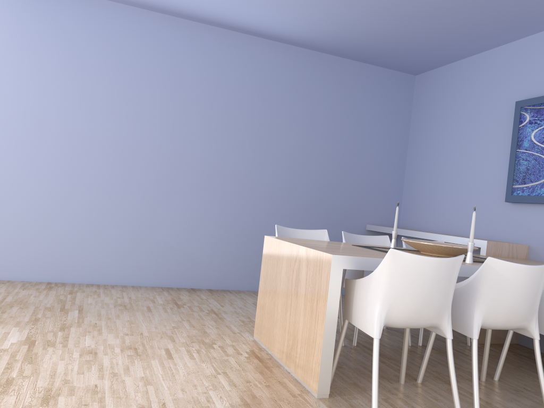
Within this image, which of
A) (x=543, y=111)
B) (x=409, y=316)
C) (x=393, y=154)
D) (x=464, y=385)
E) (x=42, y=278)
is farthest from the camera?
(x=393, y=154)

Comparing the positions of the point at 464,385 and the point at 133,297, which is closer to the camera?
the point at 464,385

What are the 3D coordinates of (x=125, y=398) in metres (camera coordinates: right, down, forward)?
(-0.65, 0.87, 2.11)

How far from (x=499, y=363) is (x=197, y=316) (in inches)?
84.4

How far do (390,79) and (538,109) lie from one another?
1.95 meters

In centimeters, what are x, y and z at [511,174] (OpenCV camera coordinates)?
(211, -26, 416)

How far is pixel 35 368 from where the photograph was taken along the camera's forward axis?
2.32 meters

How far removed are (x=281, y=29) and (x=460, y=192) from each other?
8.04 feet

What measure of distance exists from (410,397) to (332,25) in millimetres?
3359

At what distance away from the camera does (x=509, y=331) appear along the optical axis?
2.92 m

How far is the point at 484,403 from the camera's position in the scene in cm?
253

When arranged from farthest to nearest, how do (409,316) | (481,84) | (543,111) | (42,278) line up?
(481,84)
(42,278)
(543,111)
(409,316)

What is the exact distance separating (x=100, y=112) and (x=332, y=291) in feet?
10.3

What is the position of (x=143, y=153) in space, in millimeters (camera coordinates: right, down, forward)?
(-1265, -498, 4624)

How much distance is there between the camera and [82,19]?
4.39m

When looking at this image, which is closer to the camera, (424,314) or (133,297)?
(424,314)

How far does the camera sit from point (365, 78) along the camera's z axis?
17.9 ft

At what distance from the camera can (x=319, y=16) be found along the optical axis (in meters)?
4.29

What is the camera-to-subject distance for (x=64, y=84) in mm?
4358

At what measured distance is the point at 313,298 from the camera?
2490 millimetres

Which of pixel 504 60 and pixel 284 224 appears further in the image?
pixel 284 224

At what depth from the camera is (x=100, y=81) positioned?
14.6ft

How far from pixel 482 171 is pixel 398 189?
1.23 m
